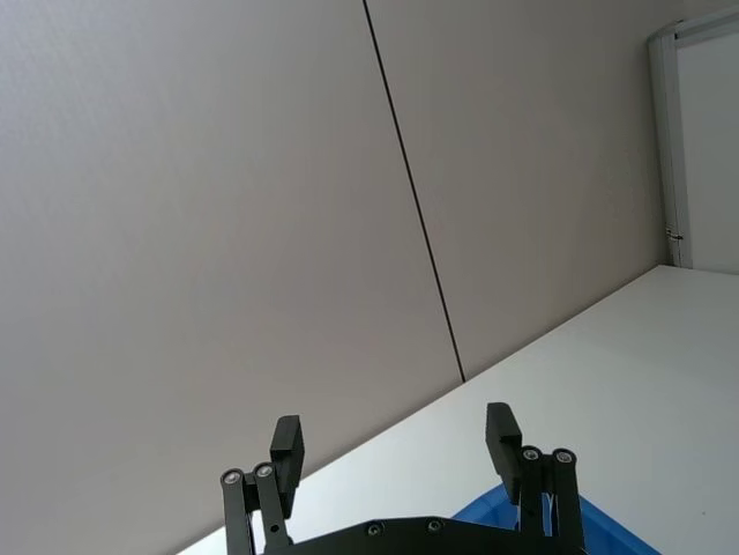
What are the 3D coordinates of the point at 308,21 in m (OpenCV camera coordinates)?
(-0.064, -0.253, 0.460)

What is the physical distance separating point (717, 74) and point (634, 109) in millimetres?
104

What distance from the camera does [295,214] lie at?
1.579 ft

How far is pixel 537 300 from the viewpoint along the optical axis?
2.148 feet

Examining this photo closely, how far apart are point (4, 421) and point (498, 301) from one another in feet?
1.809

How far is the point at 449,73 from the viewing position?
1.763ft

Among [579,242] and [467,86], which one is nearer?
[467,86]

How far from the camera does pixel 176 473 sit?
0.464 metres

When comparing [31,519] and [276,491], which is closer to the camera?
[276,491]

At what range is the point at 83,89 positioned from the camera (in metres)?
0.384

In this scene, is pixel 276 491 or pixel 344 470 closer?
pixel 276 491

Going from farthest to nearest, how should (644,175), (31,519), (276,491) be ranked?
(644,175)
(31,519)
(276,491)

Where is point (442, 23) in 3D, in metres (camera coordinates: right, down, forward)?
(0.083, -0.286, 0.524)

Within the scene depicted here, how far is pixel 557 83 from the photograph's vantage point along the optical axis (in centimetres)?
61.0

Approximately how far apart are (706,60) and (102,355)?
0.815 m

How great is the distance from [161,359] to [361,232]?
9.67 inches

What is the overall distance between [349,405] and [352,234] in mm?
204

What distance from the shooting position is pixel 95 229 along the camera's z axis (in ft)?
1.319

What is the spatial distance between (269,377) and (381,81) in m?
0.348

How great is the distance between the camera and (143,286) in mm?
426

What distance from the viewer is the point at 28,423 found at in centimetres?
40.0

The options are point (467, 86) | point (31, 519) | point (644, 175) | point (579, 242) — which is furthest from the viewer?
point (644, 175)

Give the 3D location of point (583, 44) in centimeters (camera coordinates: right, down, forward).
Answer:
(29.2, -31.1, 62.0)
